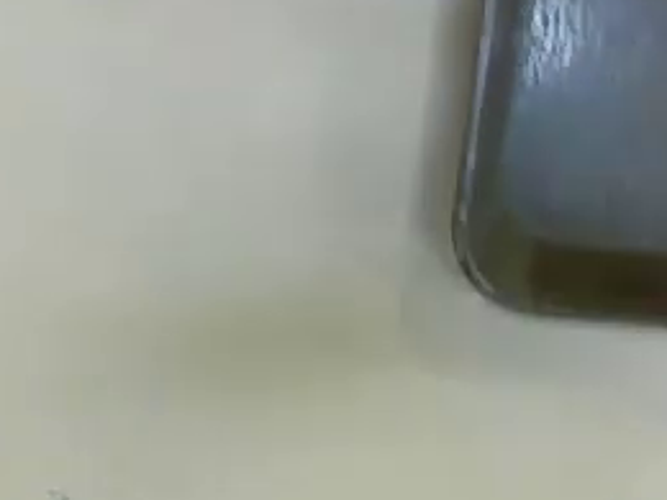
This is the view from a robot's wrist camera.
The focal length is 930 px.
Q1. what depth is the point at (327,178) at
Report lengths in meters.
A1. 0.282m

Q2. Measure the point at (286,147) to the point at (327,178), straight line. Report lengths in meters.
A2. 0.016m

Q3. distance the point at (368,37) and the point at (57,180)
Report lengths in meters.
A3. 0.103m

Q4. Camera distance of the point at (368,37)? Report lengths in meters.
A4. 0.271m

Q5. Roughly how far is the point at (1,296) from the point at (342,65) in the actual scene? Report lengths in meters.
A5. 0.129m

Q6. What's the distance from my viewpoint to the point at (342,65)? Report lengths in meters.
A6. 0.273m

